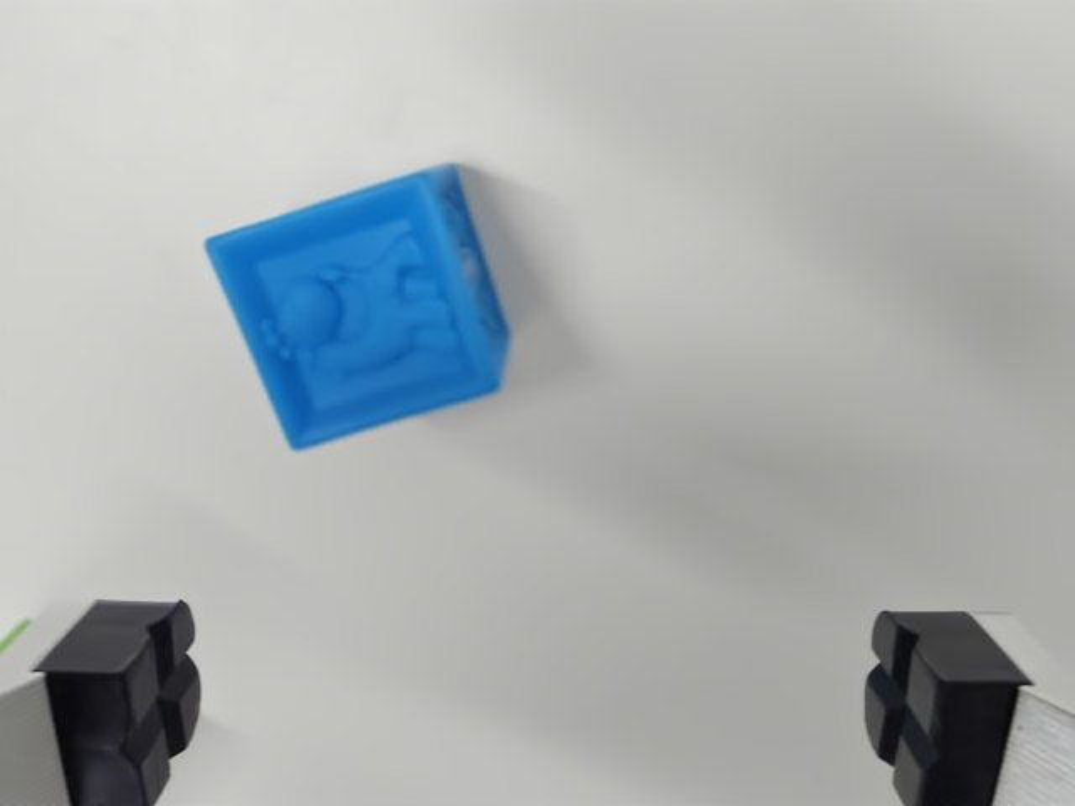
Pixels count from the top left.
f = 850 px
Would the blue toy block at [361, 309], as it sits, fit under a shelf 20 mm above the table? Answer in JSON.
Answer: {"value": false}
